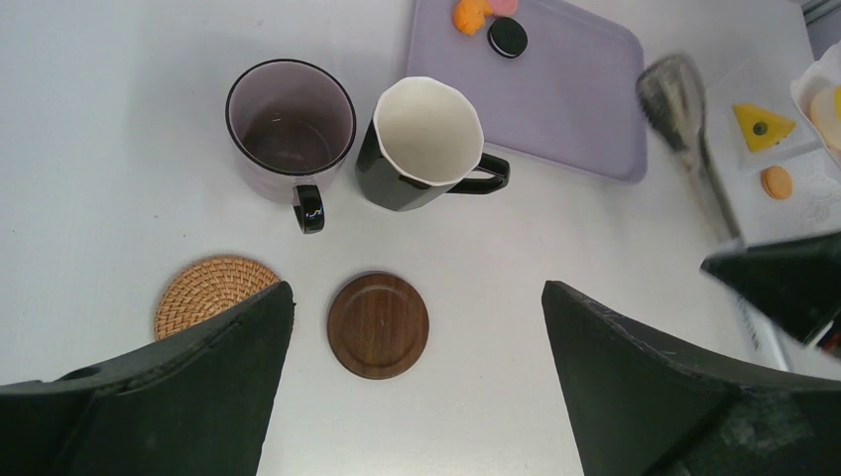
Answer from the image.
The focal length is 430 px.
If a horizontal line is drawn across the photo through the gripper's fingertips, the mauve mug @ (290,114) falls above it.
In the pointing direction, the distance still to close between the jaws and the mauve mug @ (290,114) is 23 cm.
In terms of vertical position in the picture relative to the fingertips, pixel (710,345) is further down.
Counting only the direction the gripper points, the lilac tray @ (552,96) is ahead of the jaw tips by 36 cm.
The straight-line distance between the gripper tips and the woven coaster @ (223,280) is 24 cm.
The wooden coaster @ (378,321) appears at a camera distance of 37 cm.
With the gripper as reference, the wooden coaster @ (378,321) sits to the left.
